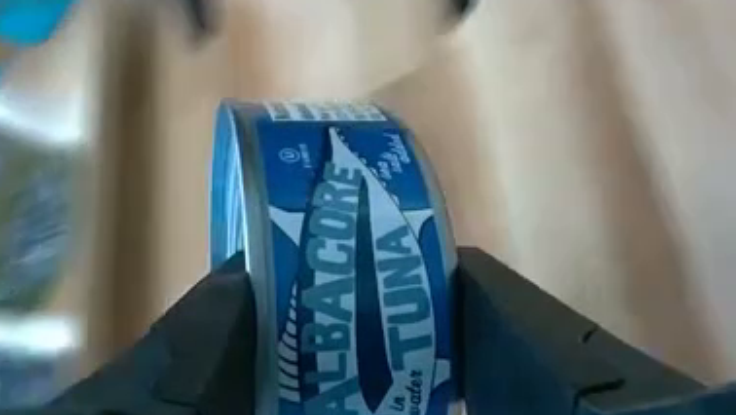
Prompt: dist the tin at pixel column 339, row 306 to pixel column 55, row 176?
Response: 214 millimetres

Prompt: Judging from the image, how far is pixel column 413, row 24 from pixel column 419, row 36?
Response: 6 millimetres

Prompt: Find which of the tin at pixel column 339, row 306 and pixel column 413, row 24 lies farther from the camera.
Response: pixel column 413, row 24

Prompt: 100 millimetres — is pixel column 55, row 176 closer than that to the camera?
Response: no

